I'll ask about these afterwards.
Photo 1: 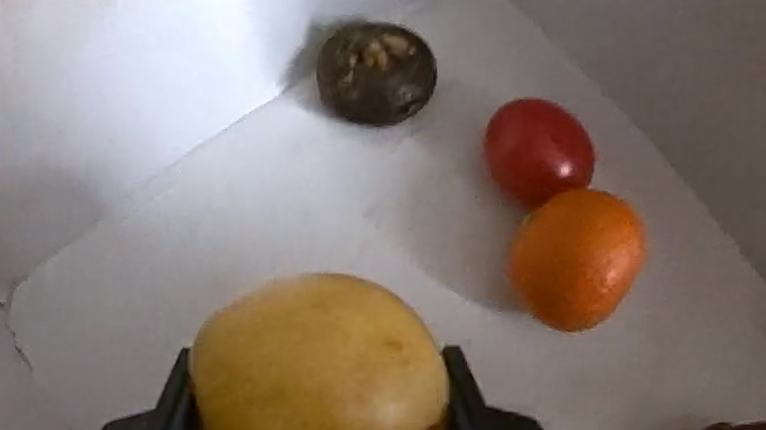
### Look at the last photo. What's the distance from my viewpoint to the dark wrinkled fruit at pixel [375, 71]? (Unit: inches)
8.0 in.

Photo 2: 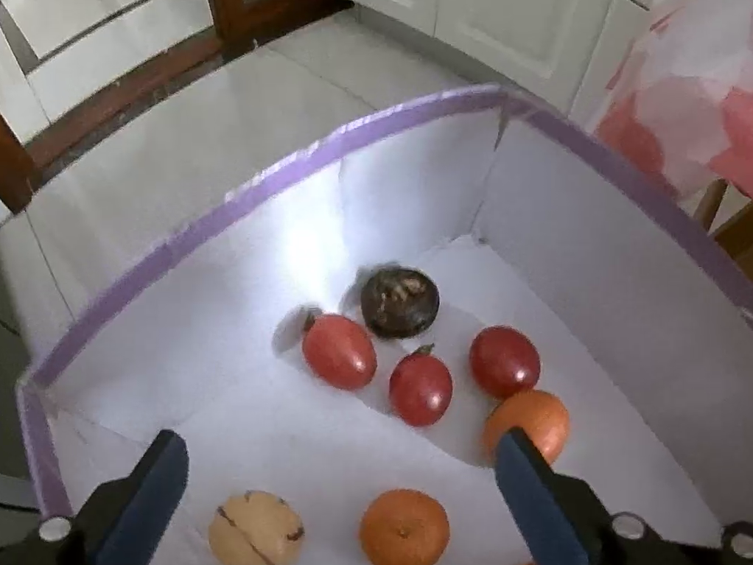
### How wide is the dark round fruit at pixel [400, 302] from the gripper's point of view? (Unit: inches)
1.7 in.

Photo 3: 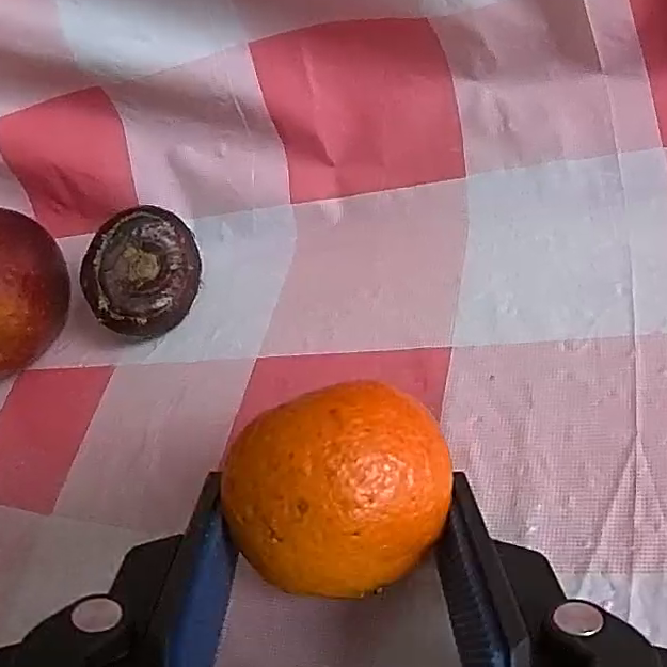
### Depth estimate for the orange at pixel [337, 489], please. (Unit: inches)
3.7 in.

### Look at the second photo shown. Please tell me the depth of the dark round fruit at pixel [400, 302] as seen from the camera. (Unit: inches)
9.1 in.

